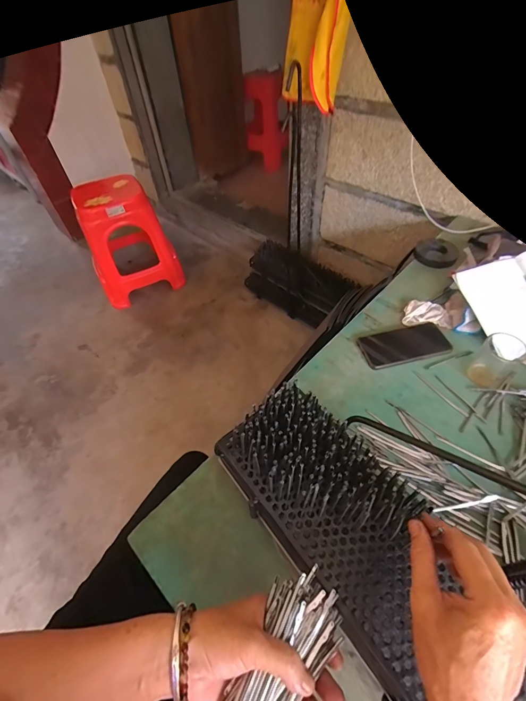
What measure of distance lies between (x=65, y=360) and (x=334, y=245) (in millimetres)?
1288

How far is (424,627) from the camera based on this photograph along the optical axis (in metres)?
0.23

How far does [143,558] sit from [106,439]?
2.870 feet

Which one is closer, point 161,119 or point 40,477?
point 40,477

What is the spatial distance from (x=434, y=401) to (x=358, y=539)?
29.5 cm

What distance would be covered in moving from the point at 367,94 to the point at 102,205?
1092mm

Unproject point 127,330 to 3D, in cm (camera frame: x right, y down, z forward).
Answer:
(-64.4, -9.5, 150.7)

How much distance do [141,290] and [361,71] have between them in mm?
1249

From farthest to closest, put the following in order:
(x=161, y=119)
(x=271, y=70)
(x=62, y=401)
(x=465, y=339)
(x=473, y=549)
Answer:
(x=271, y=70), (x=161, y=119), (x=62, y=401), (x=465, y=339), (x=473, y=549)

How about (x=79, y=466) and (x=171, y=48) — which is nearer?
(x=79, y=466)

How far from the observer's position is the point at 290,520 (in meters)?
0.35

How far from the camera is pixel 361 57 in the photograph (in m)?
0.83

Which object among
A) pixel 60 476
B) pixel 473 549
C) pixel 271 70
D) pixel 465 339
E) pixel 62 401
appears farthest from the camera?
pixel 271 70

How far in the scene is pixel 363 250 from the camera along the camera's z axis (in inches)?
47.12

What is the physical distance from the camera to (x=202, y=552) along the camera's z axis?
1.322ft

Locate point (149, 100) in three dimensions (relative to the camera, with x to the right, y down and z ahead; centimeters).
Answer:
(-56.6, -125.1, 158.0)

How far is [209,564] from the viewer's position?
393mm

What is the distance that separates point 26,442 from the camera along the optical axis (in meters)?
1.20

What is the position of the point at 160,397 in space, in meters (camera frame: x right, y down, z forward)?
(-0.409, 0.187, 1.258)

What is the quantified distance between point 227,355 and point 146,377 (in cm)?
34.7

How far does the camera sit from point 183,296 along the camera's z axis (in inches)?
63.89

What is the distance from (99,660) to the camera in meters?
0.25

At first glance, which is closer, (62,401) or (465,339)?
(465,339)
